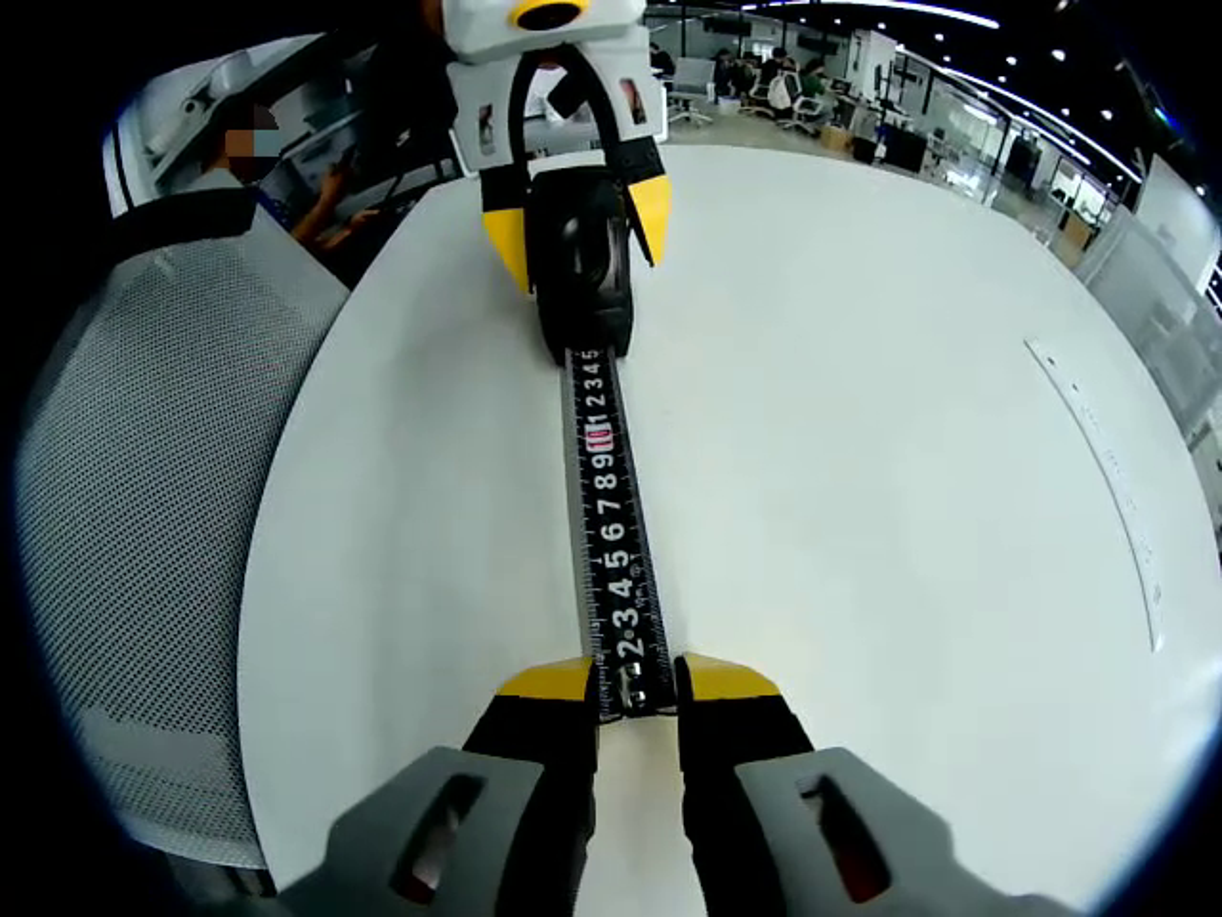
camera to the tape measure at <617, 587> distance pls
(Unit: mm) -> 125
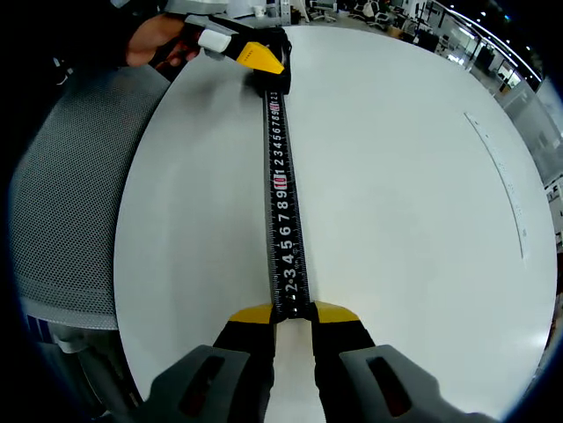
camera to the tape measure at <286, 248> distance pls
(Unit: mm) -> 123
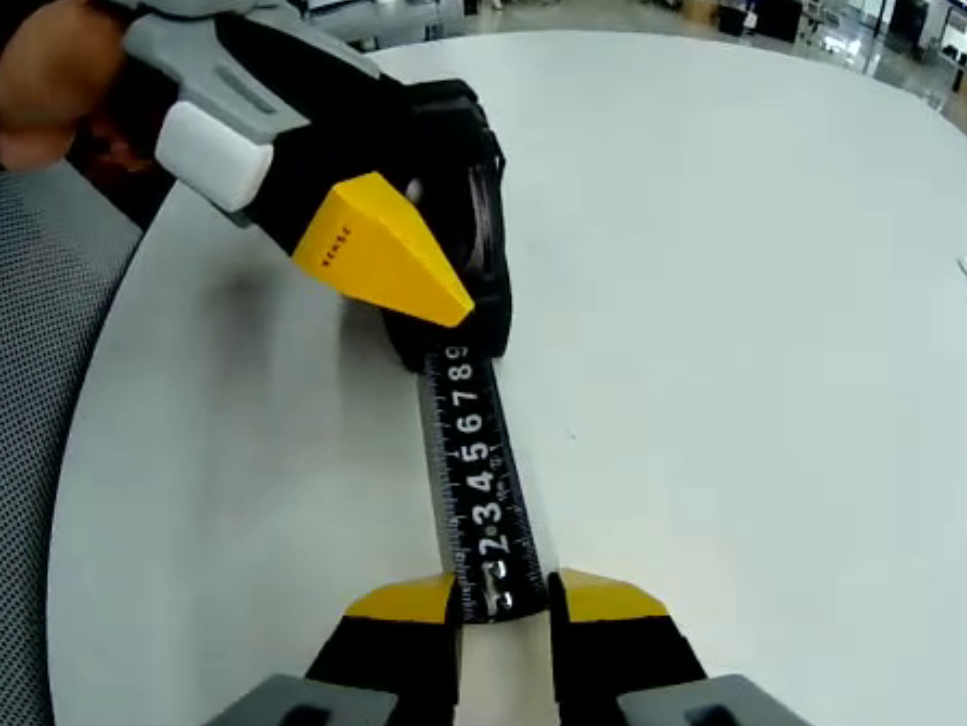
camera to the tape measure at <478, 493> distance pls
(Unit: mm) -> 126
